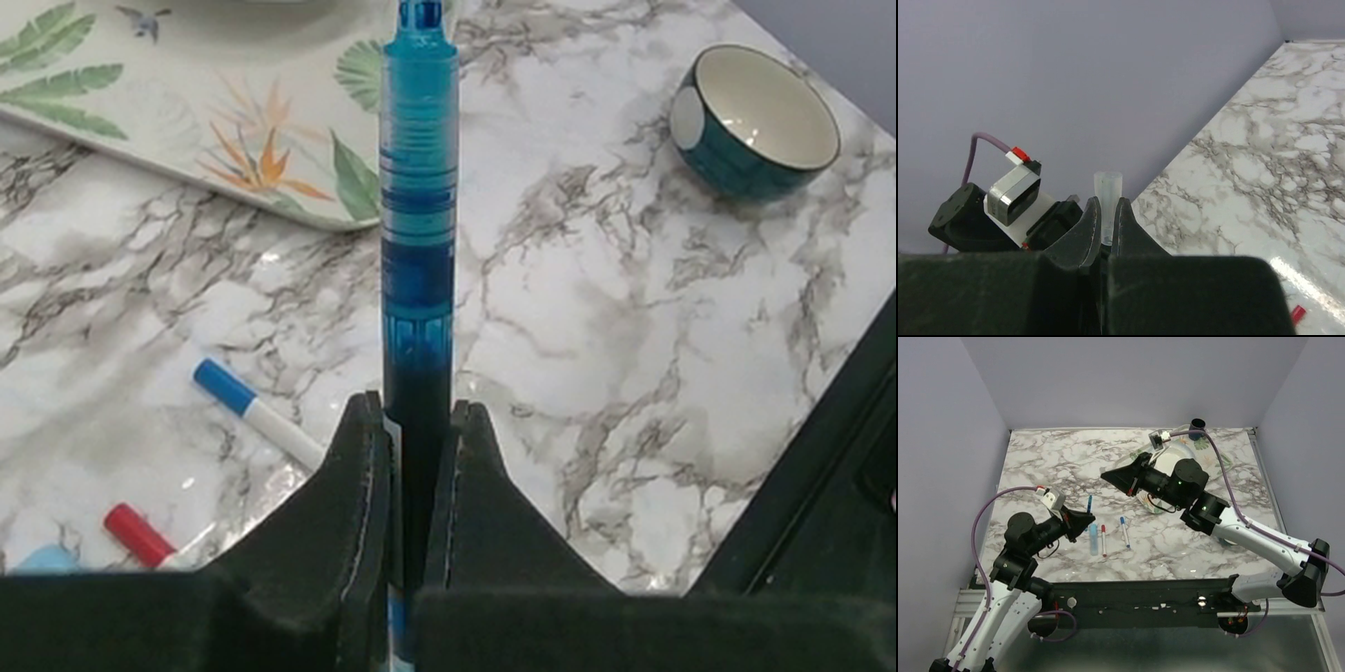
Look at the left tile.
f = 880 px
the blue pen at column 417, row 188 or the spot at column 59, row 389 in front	The blue pen at column 417, row 188
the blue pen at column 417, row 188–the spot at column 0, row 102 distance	42 cm
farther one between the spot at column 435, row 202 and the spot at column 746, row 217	The spot at column 746, row 217
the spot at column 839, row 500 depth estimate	50 cm
